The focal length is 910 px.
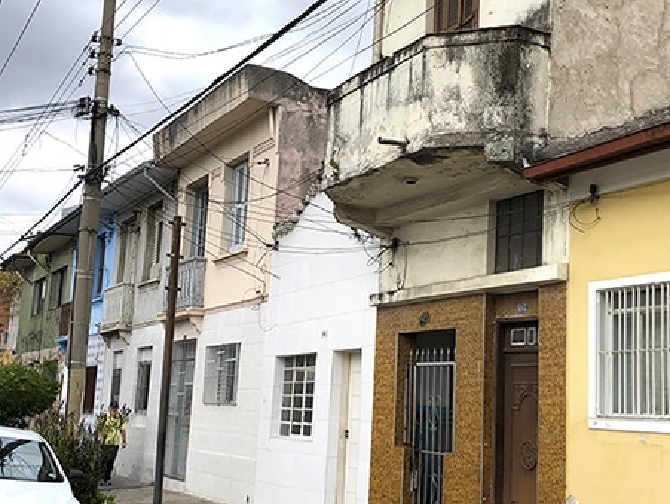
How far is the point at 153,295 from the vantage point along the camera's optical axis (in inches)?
771

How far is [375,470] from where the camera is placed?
36.0ft

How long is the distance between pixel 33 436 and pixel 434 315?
4802 mm

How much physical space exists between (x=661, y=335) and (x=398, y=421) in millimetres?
4138

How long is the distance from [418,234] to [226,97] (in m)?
6.23

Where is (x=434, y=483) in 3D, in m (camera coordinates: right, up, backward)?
(1.11, -2.59, -10.13)

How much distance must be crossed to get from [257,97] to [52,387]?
613 centimetres

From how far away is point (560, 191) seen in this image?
8.42 meters

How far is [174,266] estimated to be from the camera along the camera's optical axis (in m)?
10.8

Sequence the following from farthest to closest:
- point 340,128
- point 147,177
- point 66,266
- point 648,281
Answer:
1. point 66,266
2. point 147,177
3. point 340,128
4. point 648,281

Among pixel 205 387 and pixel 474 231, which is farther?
pixel 205 387

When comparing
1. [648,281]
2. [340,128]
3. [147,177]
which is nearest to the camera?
[648,281]

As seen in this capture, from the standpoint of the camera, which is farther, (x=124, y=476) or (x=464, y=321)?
(x=124, y=476)

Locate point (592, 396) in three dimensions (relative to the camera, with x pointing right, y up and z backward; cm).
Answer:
(222, -125, -778)

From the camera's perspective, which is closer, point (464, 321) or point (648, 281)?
point (648, 281)

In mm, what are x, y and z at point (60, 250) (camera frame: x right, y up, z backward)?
(-8458, 40, -28712)

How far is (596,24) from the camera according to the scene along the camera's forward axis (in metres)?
8.99

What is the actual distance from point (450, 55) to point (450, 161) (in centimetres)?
103

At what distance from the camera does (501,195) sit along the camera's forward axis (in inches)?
371

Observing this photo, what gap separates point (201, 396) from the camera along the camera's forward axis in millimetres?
16837

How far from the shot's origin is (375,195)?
10508 millimetres

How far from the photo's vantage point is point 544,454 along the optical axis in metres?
8.24

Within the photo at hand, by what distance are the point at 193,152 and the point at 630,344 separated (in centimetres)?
1187
